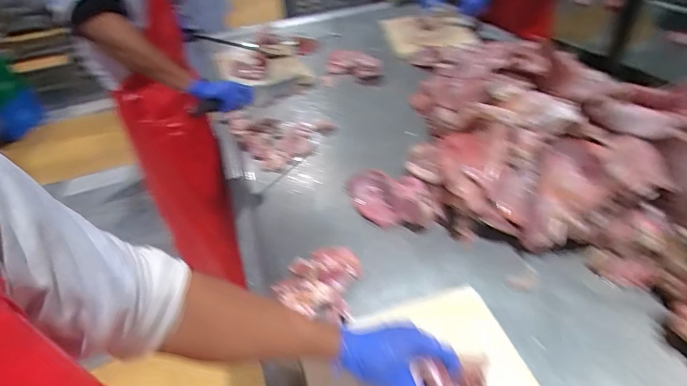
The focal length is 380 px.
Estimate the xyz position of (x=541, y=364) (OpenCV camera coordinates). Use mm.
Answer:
(298, 258, 569)

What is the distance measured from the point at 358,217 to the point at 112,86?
0.827m

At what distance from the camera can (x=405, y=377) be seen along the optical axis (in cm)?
46.7

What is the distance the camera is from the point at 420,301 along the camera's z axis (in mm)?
647

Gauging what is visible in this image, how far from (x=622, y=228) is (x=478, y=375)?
408 mm

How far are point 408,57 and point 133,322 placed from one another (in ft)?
4.561

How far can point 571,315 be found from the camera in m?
0.611

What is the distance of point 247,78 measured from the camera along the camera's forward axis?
1.362 metres

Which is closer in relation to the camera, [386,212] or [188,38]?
[386,212]

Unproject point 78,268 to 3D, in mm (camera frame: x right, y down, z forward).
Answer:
(-194, 56, 278)

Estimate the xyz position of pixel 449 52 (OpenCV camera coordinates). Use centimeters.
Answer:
(38.8, -51.7, 138.8)

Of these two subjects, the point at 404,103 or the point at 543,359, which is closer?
the point at 543,359

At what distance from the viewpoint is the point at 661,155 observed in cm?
63.4

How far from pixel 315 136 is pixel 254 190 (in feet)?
0.838

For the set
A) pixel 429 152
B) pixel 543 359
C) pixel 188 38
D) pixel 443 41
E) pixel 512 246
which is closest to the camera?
pixel 543 359

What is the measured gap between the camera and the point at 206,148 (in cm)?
113.9

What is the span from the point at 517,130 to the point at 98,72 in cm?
110.8

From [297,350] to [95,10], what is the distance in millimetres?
823

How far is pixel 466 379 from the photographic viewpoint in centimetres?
50.6

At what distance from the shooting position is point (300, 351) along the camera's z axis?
0.435m

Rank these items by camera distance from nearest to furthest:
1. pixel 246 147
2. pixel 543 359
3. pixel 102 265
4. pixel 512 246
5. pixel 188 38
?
1. pixel 102 265
2. pixel 543 359
3. pixel 512 246
4. pixel 246 147
5. pixel 188 38

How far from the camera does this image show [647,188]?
23.61 inches

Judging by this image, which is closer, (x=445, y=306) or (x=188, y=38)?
(x=445, y=306)
